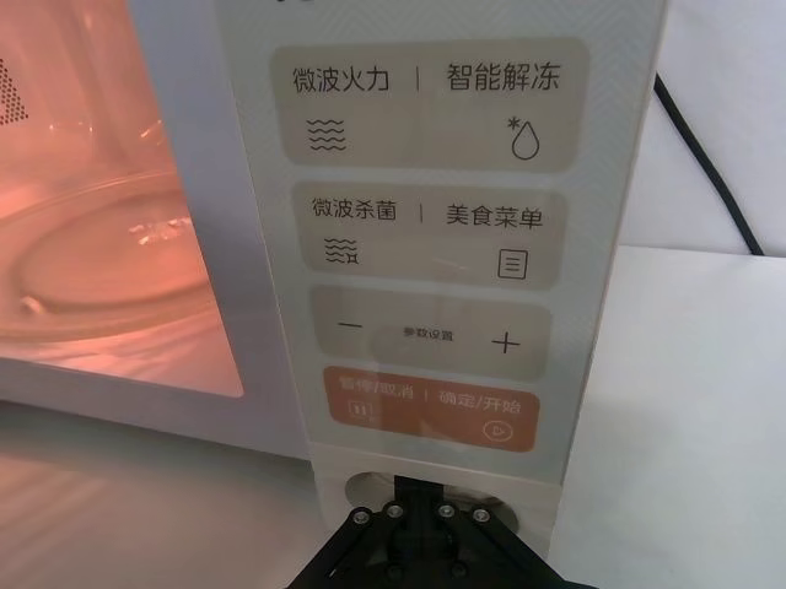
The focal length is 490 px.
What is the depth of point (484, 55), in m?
0.082
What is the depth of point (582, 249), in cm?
9.7
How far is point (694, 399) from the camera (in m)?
0.252
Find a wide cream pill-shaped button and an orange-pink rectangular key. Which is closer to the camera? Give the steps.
Wide cream pill-shaped button: pixel (369, 491), depth ~ 16.9 cm
Orange-pink rectangular key: pixel (429, 411), depth ~ 13.3 cm
Depths: 13.3 < 16.9
Closer to the camera: orange-pink rectangular key
